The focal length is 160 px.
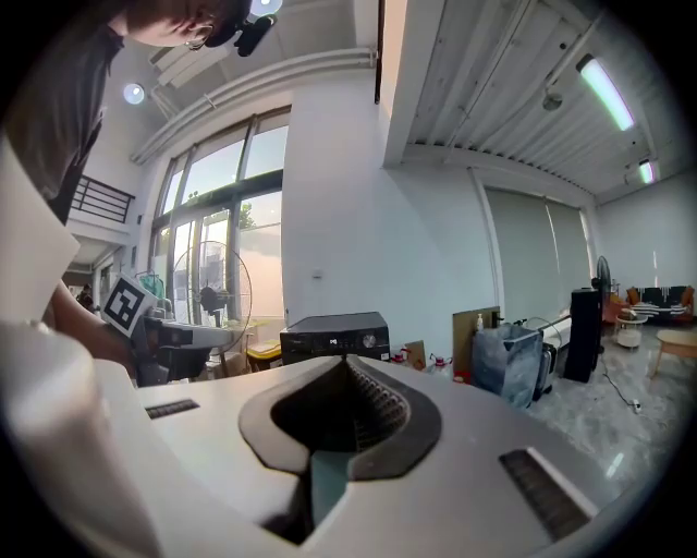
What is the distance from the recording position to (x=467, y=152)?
150.0 centimetres

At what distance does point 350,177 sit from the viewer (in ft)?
5.520

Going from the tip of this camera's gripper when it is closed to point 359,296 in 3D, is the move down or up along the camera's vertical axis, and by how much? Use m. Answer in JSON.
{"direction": "down", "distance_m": 0.143}

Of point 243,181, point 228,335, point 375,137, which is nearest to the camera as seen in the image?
point 228,335

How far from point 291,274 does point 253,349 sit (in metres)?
0.821

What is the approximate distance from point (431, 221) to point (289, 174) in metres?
1.739

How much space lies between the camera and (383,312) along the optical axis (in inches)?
62.07

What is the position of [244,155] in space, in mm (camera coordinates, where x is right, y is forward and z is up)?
(-1755, 2115, 2056)

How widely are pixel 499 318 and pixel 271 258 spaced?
9.180ft

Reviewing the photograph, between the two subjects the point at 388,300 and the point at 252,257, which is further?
the point at 252,257

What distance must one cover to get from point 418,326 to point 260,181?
2.804 metres

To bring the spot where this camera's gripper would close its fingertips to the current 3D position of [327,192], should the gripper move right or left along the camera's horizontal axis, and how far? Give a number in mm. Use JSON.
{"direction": "left", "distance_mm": 229}

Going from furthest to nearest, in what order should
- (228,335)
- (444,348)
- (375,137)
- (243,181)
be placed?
(243,181), (375,137), (444,348), (228,335)

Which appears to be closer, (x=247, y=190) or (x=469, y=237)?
(x=469, y=237)

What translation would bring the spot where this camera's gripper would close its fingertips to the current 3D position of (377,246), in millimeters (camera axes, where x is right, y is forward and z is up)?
(296, 1511, 357)

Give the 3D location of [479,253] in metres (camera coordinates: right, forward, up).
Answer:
(1.468, 1.543, 0.266)

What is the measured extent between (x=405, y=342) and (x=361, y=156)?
214.7 cm

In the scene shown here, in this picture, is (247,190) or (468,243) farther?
(247,190)

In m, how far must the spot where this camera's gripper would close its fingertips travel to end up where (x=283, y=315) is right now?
2.077

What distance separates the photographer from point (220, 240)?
6.932 feet

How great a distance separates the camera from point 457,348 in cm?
146.5

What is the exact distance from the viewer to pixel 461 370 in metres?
1.438

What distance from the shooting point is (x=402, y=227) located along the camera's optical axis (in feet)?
5.293

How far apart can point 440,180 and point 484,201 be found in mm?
603

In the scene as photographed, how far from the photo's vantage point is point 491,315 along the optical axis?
1401 millimetres

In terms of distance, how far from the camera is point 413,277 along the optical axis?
5.172 ft

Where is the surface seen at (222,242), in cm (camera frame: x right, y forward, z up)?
(-188.1, 207.7, 51.8)
